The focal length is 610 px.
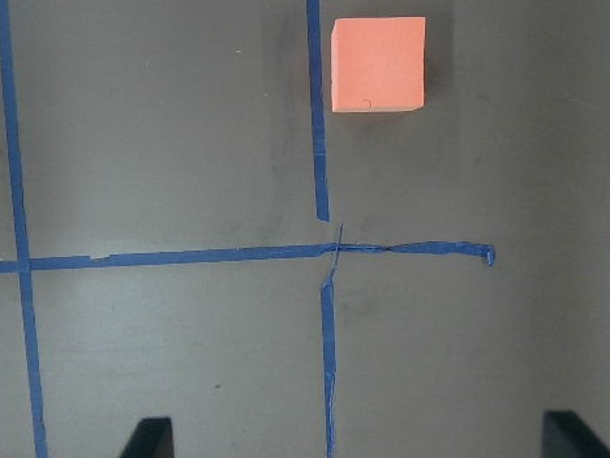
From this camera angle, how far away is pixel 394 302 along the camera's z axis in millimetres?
492

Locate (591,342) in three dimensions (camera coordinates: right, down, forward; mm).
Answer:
(233, 92, 493)

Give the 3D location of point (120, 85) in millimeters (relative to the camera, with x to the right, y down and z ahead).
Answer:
(-145, -113, 473)

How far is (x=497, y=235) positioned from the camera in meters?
0.484

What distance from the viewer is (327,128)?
47.6 centimetres

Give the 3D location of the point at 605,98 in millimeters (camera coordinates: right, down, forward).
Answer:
(235, -102, 468)

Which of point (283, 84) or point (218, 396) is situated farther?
point (218, 396)

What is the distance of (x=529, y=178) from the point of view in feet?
1.566

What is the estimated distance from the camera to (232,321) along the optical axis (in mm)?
497

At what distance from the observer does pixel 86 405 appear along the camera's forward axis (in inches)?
20.01

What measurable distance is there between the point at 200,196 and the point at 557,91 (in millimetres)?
292

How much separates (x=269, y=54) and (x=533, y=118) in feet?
0.699

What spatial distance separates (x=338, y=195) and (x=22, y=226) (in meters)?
0.255

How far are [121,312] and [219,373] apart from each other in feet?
0.310

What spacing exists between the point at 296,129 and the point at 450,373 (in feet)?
0.770

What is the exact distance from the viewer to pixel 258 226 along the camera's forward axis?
486 millimetres

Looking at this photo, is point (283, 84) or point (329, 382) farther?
point (329, 382)

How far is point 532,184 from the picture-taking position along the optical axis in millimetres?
478

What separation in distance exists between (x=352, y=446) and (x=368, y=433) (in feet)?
0.057

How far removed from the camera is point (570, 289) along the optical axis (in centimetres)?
48.8
